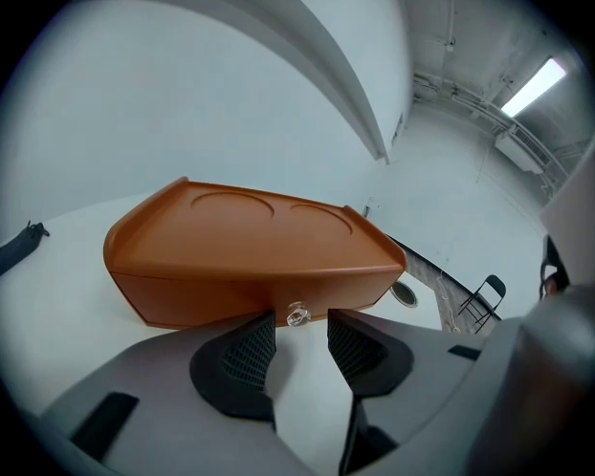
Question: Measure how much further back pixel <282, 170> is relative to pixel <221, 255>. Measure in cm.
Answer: approx. 71.6 centimetres

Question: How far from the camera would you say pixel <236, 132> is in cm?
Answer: approx. 48.7 centimetres

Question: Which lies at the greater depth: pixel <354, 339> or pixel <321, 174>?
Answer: pixel <321, 174>

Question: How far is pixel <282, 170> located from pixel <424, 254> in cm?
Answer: approx. 329.1 centimetres

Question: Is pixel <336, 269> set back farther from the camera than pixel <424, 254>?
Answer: no

